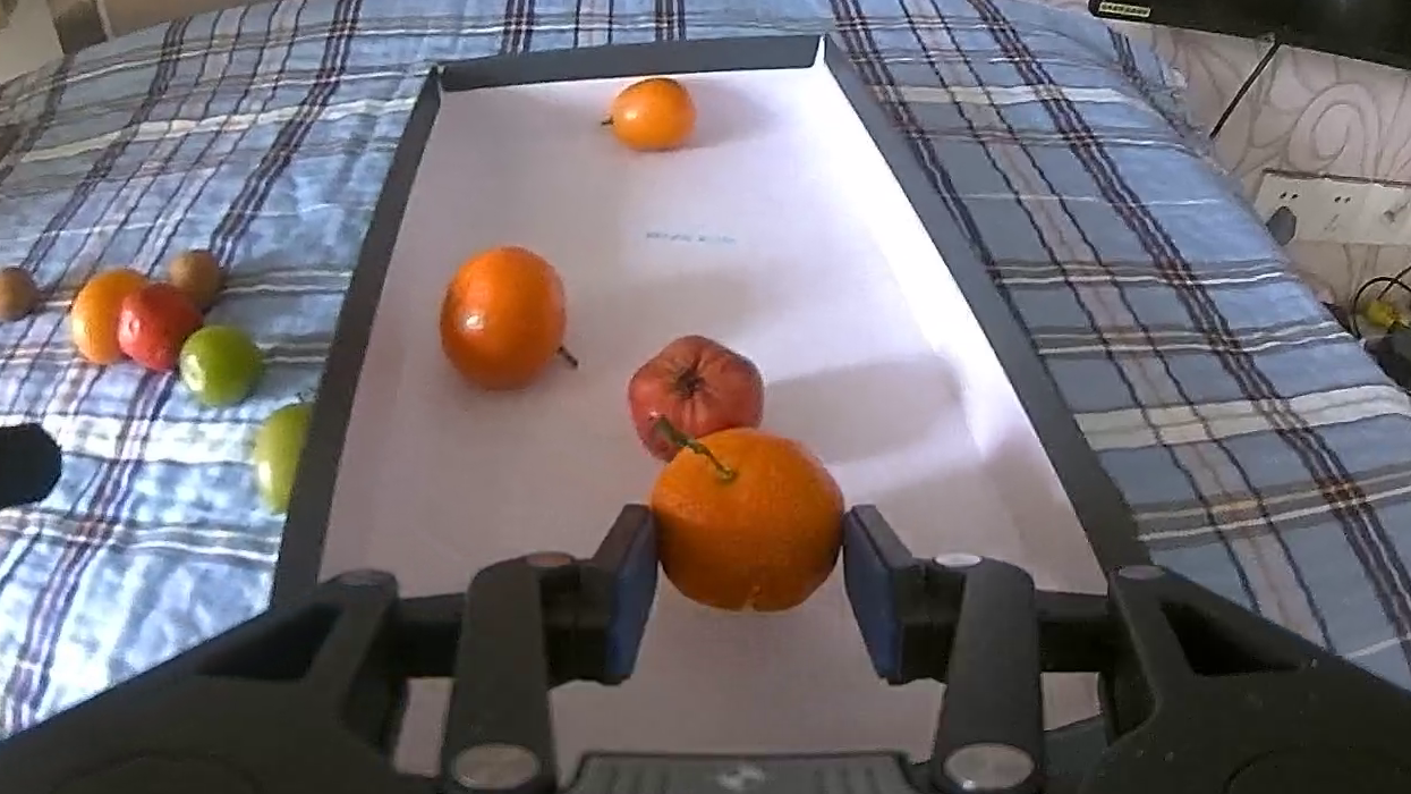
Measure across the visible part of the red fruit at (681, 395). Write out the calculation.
Real size ≈ 3.2 cm
Edges: (631, 415), (755, 367)
Size in the image = √((755 - 631)² + (415 - 367)²) = 133 px
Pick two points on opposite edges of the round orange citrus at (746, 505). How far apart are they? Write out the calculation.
Real size ≈ 3.2 cm
Edges: (743, 609), (749, 428)
Size in the image = √((749 - 743)² + (609 - 428)²) = 181 px
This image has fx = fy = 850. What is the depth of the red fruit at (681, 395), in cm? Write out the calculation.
Depth = focal length × real size / size in the image = 850 × 3.2 / 133 = 20.5 cm
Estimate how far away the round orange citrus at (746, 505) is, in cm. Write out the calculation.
Depth = focal length × real size / size in the image = 850 × 3.2 / 181 = 15.0 cm
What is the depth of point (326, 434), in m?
0.181
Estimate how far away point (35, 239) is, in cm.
30.8
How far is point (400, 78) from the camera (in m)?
0.415
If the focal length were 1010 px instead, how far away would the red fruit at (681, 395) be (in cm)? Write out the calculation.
Depth = focal length × real size / size in the image = 1010 × 3.2 / 133 = 24.3 cm
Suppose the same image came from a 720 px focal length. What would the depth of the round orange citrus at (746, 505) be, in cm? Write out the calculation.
Depth = focal length × real size / size in the image = 720 × 3.2 / 181 = 12.7 cm
